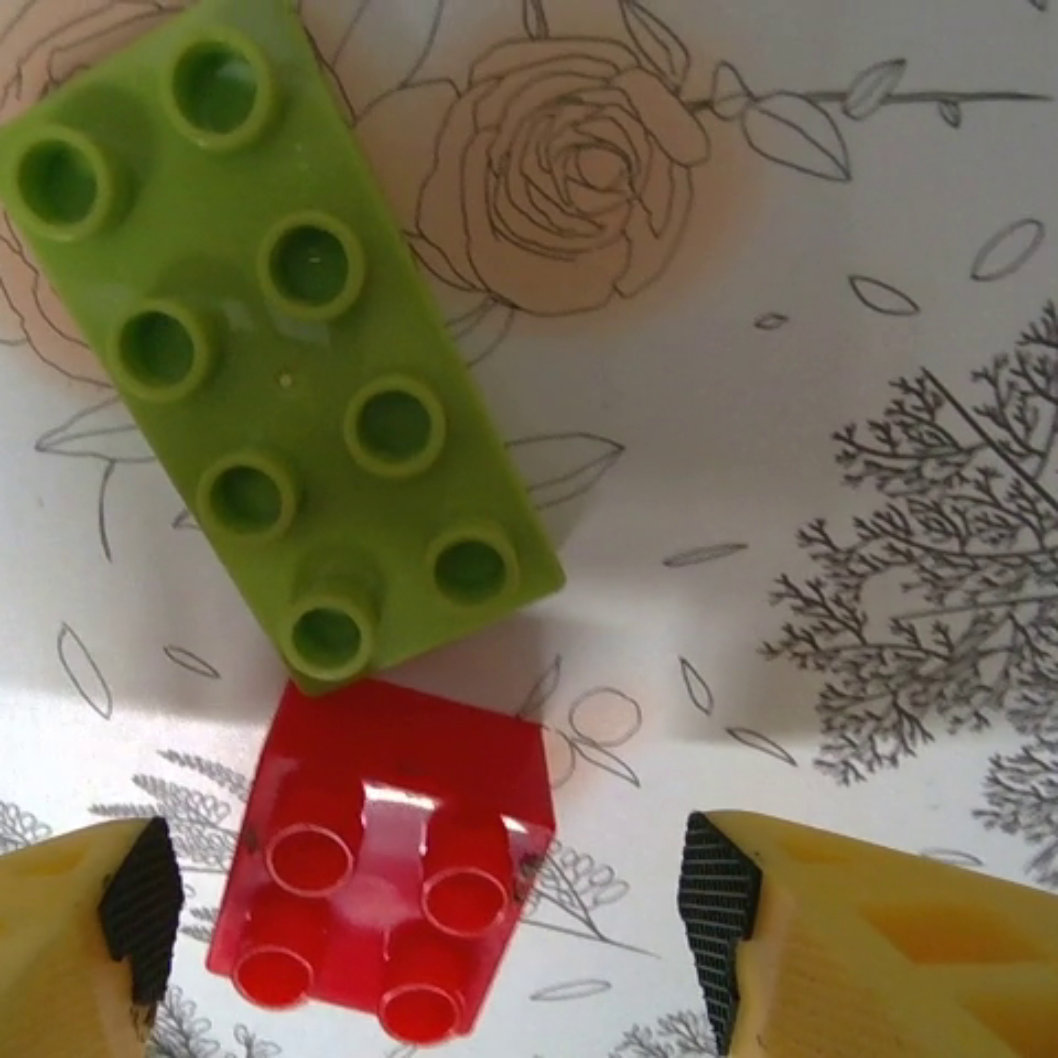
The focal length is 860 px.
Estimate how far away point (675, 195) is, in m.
0.085
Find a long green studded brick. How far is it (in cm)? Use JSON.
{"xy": [272, 364], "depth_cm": 8.2}
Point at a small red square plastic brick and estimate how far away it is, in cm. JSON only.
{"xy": [382, 882], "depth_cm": 9.2}
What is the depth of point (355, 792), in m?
0.088
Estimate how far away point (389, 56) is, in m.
0.082
